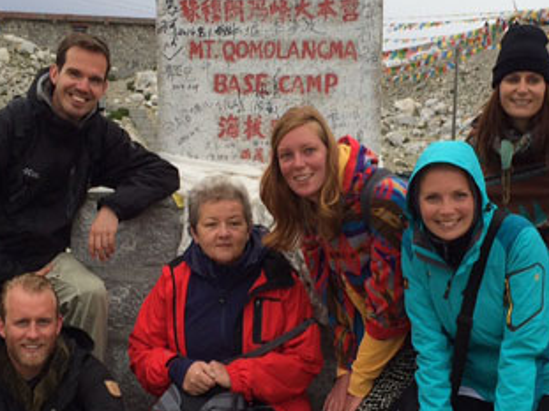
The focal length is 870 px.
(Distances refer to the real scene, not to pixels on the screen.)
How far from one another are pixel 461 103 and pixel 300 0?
28.1 metres

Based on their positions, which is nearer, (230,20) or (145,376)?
(145,376)

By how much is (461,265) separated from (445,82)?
106 feet

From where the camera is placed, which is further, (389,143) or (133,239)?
(389,143)

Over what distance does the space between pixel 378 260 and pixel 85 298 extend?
1.42 meters

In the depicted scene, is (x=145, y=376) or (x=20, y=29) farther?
(x=20, y=29)

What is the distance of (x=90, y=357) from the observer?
3651 millimetres

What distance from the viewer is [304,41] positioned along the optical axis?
5678mm

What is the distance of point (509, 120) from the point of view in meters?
3.62

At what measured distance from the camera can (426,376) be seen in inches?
128

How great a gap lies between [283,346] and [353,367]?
1.03 ft

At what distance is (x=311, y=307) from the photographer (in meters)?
3.79

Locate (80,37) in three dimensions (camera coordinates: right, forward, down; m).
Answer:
(-0.86, 3.94, -0.74)

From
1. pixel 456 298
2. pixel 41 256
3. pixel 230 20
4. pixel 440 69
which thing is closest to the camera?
pixel 456 298

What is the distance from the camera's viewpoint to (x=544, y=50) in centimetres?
353

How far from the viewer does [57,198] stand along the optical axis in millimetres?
4175

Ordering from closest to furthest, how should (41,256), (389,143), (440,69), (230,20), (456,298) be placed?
(456,298), (41,256), (230,20), (389,143), (440,69)

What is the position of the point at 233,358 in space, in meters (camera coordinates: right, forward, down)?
(-0.17, 3.66, 0.66)

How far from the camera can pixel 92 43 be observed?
3.98 metres

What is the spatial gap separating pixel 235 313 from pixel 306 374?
0.40 meters

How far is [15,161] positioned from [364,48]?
2.53m

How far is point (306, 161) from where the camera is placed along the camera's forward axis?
11.5ft

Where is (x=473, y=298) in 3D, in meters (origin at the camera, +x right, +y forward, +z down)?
(0.75, 3.20, 0.35)
